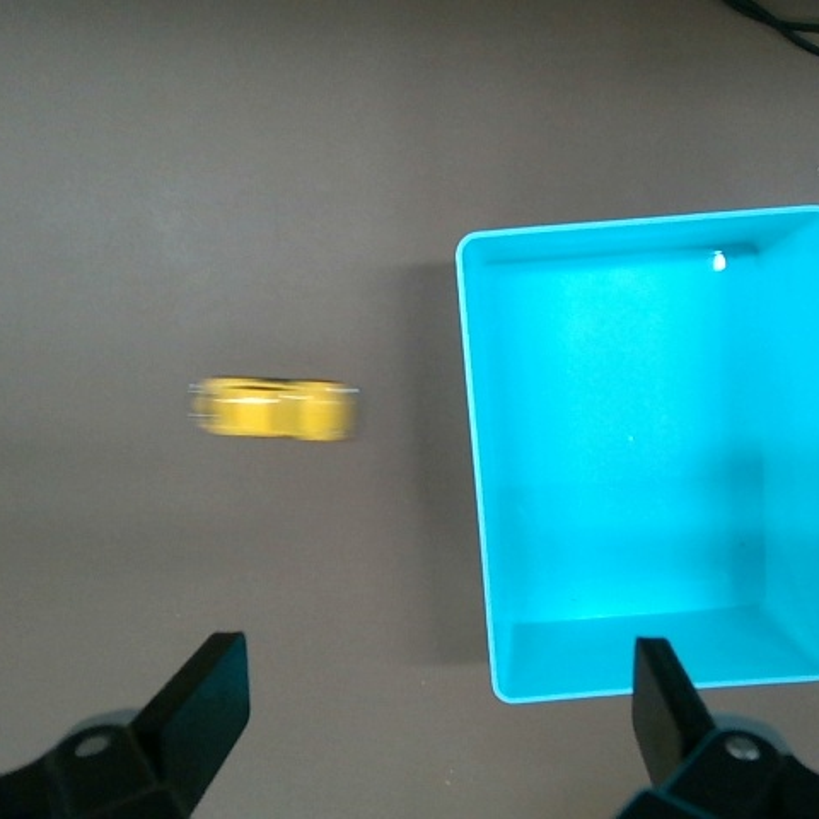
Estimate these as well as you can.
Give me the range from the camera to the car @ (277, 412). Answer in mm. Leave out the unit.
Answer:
510
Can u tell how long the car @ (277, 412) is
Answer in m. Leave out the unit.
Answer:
0.131
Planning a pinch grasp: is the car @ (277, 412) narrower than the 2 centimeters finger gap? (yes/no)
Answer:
No
